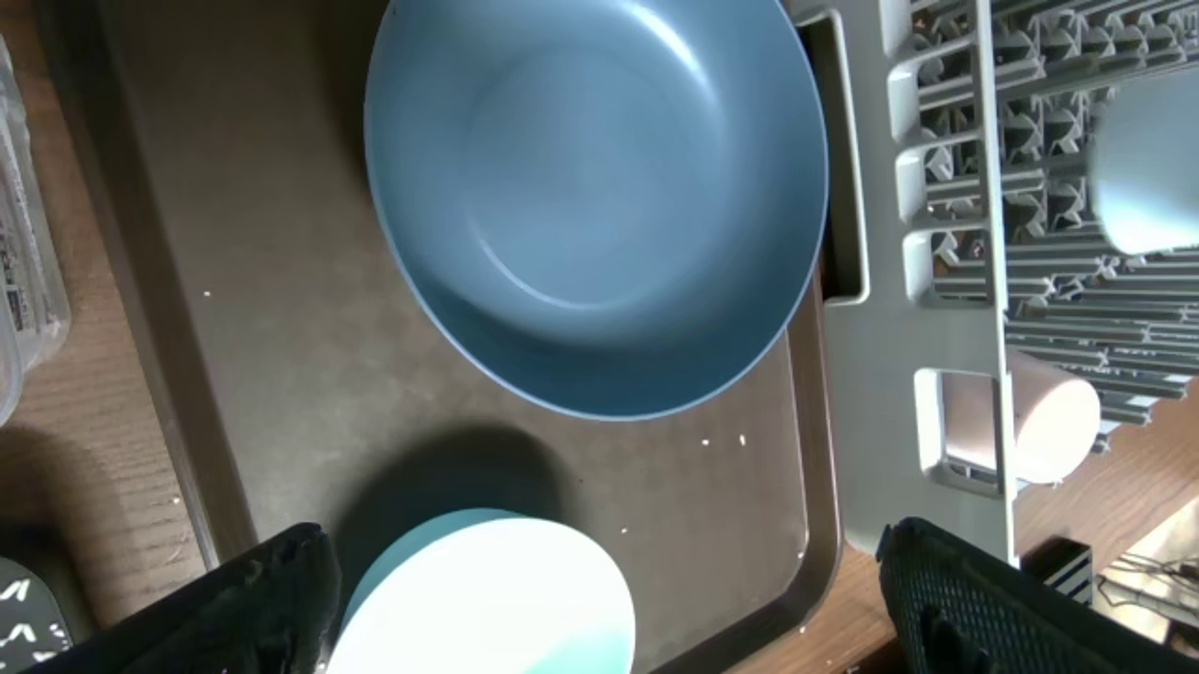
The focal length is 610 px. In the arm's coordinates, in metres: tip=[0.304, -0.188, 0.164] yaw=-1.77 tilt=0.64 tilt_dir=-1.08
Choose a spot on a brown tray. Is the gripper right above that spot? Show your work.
Brown tray: at (340, 427)
Going straight down, the gripper lands at: (389, 395)
Gap right in the picture ~ -0.018 m
Gap up in the picture ~ -0.012 m
Picture right, in the arm's axes = (cos(yaw), sin(yaw)) = (cos(-1.77), sin(-1.77)) = (-0.198, -0.980)
Picture up, in the arm's axes = (-sin(yaw), cos(yaw)) = (0.980, -0.198)
Move = gap right * picture right + gap up * picture up = -0.018 * (-0.198, -0.980) + (-0.012) * (0.980, -0.198) = (-0.008, 0.020) m
Target = tip + move = (0.304, -0.188) + (-0.008, 0.020) = (0.296, -0.168) m
Length of the move = sqrt((-0.008)**2 + 0.020**2) = 0.022 m
Lined up (within 0.02 m)? 0.022 >= 0.02, so no
